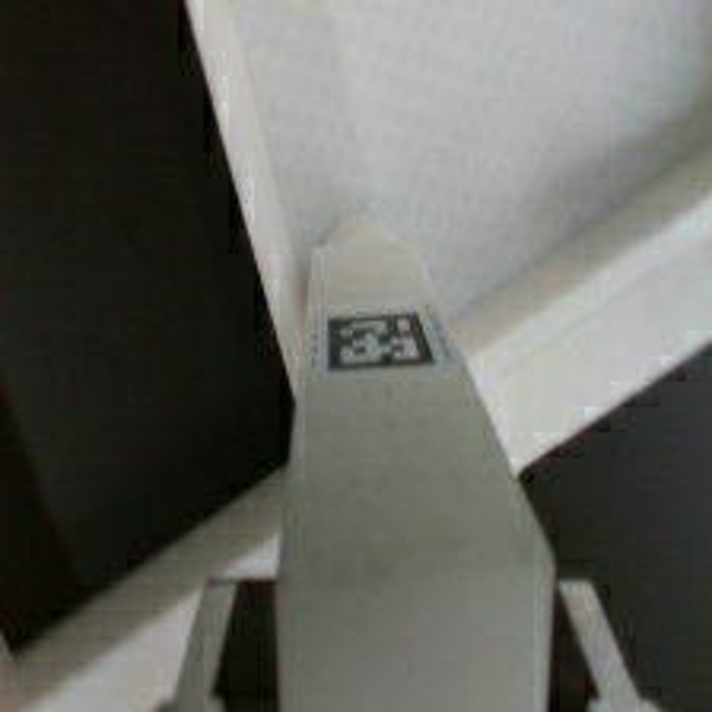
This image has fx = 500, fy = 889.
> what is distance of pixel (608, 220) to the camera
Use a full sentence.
The estimated depth of pixel (608, 220) from the camera is 17 centimetres.
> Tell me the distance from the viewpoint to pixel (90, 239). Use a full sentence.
In this image, the depth of pixel (90, 239) is roughly 18 centimetres.
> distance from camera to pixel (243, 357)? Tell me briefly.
Pixel (243, 357) lies at roughly 19 centimetres from the camera.
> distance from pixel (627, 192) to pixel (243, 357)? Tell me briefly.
Straight-line distance, pixel (627, 192) to pixel (243, 357): 14 centimetres.
